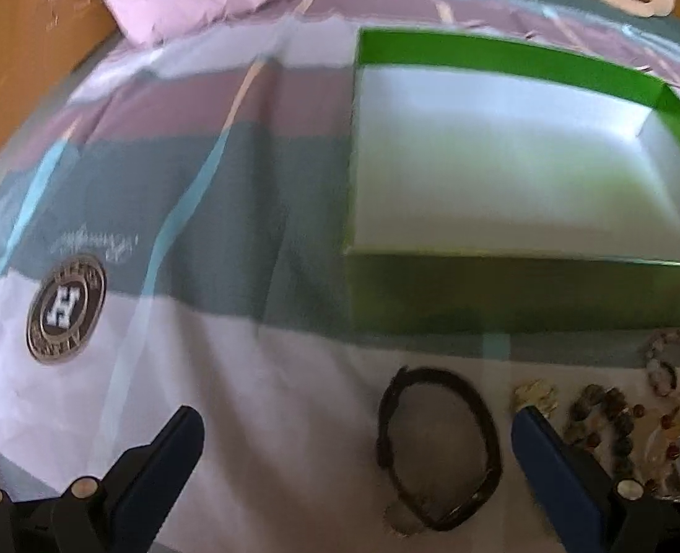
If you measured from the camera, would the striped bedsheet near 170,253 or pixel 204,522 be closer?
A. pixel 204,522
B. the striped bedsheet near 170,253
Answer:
A.
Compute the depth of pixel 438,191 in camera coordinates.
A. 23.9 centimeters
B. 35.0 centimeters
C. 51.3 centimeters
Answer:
A.
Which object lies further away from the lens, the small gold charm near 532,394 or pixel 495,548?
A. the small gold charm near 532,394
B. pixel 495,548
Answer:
A.
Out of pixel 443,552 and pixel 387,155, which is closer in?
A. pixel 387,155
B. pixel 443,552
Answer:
B.
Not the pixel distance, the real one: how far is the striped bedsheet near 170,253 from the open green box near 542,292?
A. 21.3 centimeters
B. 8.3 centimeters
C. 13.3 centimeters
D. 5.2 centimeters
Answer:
A.
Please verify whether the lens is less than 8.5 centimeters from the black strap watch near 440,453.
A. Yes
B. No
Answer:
B.
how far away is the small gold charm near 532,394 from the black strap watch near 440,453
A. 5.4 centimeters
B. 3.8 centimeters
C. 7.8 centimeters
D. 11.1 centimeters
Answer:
A.
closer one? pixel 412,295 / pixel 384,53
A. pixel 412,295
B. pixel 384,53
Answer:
A.
